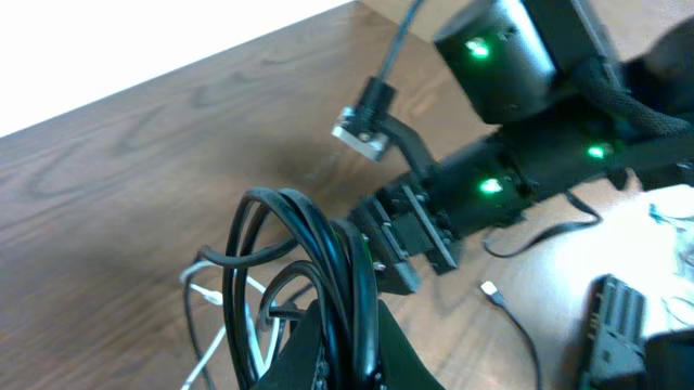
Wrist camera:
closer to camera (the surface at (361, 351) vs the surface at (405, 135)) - The surface at (361, 351).
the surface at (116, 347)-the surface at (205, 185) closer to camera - The surface at (116, 347).
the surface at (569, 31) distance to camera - 158 millimeters.
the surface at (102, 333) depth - 340 millimeters.
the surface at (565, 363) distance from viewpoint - 437 millimeters.
